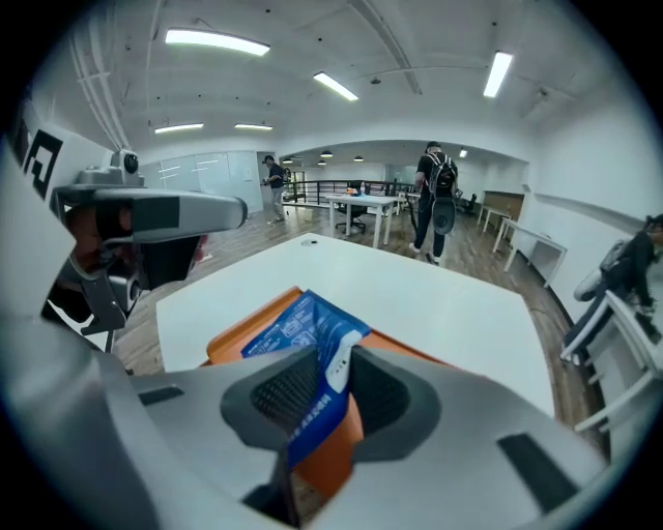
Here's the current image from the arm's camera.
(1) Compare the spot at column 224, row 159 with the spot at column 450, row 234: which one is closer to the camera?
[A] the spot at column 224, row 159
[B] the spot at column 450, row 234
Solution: B
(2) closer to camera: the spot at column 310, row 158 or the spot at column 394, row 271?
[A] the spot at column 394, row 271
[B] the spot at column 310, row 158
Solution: A
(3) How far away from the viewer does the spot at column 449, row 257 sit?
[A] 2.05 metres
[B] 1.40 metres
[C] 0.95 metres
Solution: A
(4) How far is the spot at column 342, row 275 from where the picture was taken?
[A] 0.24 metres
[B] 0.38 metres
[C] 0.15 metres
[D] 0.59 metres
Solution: B
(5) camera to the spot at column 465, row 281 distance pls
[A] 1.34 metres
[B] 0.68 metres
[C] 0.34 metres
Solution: C
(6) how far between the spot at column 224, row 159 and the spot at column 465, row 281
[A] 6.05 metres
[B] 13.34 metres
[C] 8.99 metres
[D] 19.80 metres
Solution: A
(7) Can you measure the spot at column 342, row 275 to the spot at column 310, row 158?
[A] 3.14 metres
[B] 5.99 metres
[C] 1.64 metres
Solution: B
